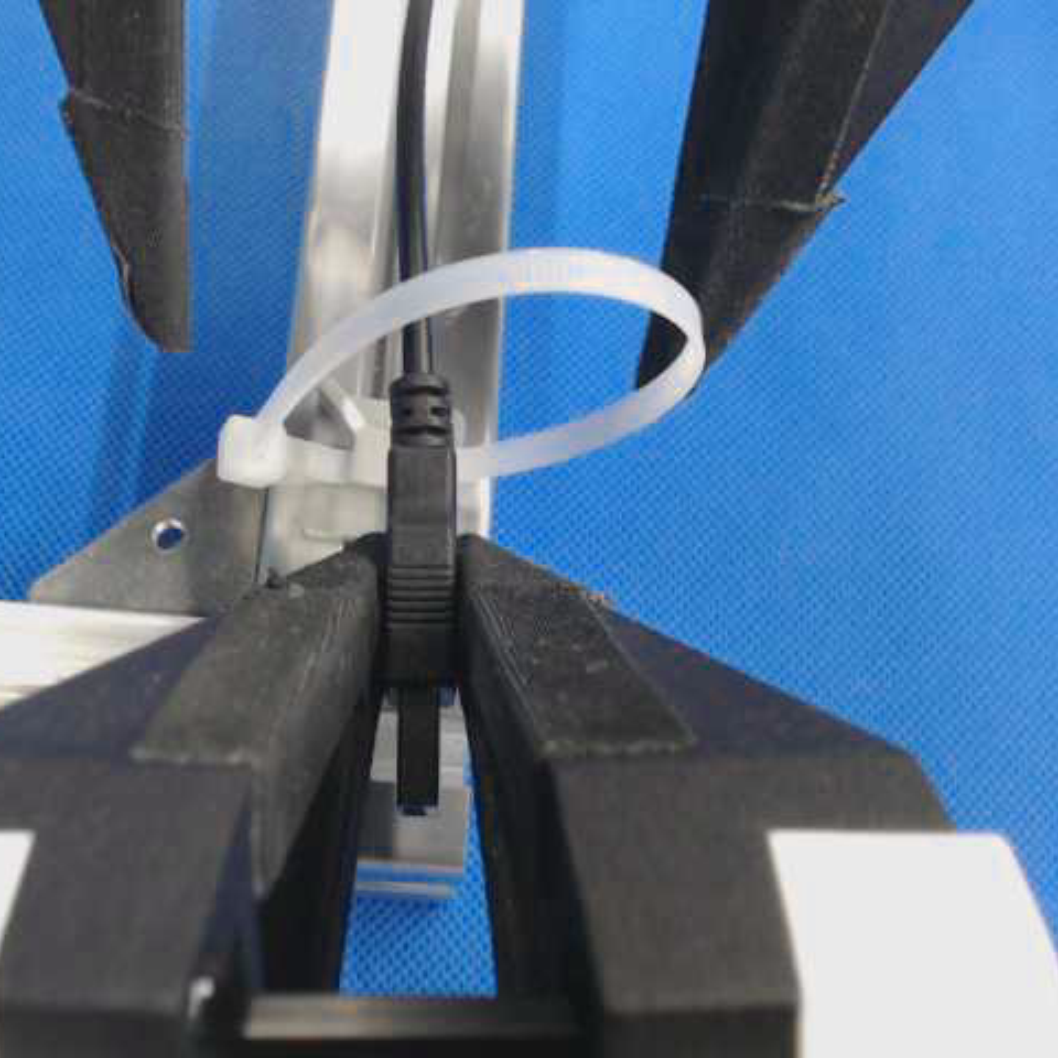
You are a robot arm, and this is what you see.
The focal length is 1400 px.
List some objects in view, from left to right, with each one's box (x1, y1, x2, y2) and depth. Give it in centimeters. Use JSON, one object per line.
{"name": "gray metal bracket", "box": [31, 0, 525, 899], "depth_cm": 18.6}
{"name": "white zip tie", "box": [218, 249, 705, 487], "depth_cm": 17.3}

